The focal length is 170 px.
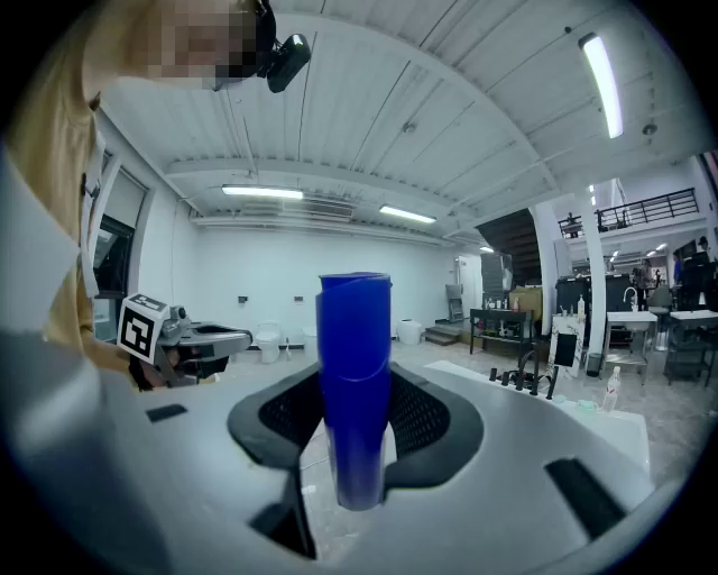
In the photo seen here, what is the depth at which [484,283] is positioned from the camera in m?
3.131

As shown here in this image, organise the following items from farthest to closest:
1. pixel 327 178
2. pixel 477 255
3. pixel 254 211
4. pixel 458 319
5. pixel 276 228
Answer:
pixel 477 255 → pixel 458 319 → pixel 276 228 → pixel 254 211 → pixel 327 178

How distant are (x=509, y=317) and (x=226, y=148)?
4591 mm

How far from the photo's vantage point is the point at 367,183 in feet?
7.241

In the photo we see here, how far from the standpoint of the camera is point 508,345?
7.705ft

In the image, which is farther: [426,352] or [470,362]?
[426,352]

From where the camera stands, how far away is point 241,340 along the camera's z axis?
22.4 cm

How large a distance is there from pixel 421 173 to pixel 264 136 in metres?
2.114

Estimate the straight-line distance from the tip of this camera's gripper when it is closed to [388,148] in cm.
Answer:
235.5

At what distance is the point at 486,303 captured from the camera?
2799 millimetres

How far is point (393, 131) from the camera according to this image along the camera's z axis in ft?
4.797

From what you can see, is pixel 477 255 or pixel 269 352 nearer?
pixel 269 352

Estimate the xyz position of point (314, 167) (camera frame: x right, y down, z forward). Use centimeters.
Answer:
(-57.5, -153.3, 197.1)

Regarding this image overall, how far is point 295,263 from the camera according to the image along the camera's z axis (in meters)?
3.465

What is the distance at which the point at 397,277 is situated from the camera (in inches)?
164.00

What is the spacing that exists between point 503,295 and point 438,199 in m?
2.230

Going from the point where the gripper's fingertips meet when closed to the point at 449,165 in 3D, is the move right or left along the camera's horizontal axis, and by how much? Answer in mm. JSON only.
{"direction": "right", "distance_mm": 1259}

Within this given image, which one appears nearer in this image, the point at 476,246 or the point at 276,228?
the point at 276,228

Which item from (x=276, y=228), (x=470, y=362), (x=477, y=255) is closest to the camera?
(x=470, y=362)

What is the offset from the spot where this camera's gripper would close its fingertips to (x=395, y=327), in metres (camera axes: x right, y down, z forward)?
(0.927, 1.033, 3.920)

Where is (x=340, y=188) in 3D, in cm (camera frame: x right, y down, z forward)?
(-28.7, -156.5, 257.7)

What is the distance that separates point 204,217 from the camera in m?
2.419

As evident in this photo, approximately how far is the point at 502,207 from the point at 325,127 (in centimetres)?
339.0

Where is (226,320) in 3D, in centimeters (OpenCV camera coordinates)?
(-270.1, 77.1, 292.6)

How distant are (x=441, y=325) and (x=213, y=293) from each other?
5490mm

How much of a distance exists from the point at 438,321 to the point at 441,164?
3.898m

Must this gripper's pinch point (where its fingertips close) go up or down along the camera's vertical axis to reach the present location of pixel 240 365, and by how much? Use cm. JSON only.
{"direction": "down", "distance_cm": 132.8}
